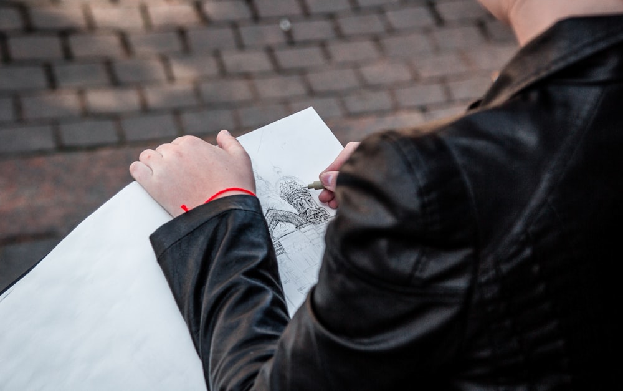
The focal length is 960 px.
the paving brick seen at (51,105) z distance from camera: 313 centimetres
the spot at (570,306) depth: 144 centimetres
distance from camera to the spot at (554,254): 141 centimetres
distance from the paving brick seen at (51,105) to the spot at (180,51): 51 centimetres
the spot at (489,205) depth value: 137 centimetres
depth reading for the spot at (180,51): 338 centimetres
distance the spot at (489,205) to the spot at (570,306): 21 centimetres
